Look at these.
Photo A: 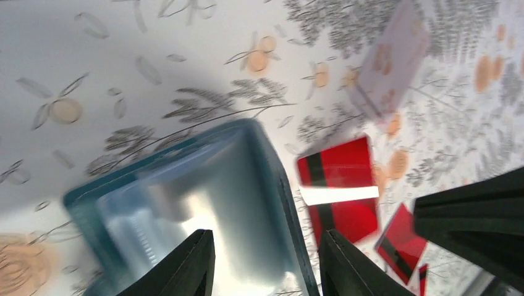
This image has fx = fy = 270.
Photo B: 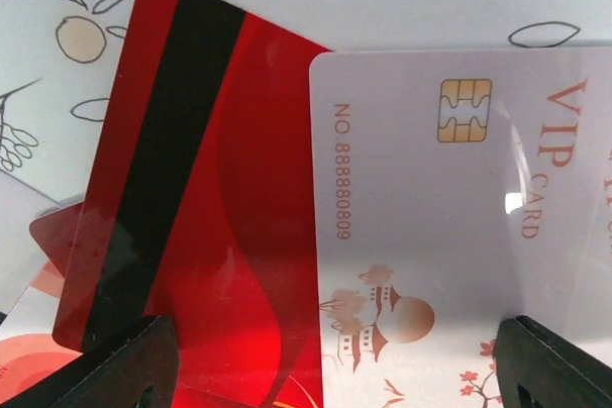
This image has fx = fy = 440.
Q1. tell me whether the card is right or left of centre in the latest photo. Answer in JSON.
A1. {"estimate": "right"}

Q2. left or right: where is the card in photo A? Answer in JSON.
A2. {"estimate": "right"}

